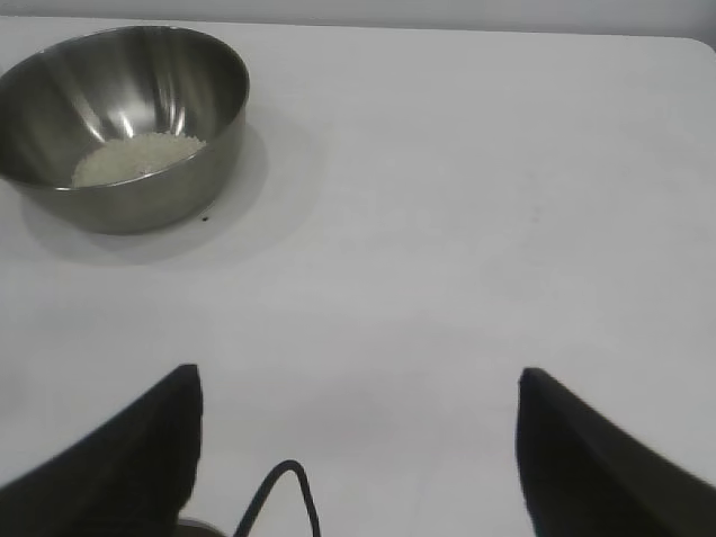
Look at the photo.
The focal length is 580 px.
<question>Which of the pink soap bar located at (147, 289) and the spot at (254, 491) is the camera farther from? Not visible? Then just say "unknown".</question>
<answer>unknown</answer>
<question>Find a bowl and give the pixel. Not visible? Then just say "unknown".</question>
<answer>(128, 124)</answer>
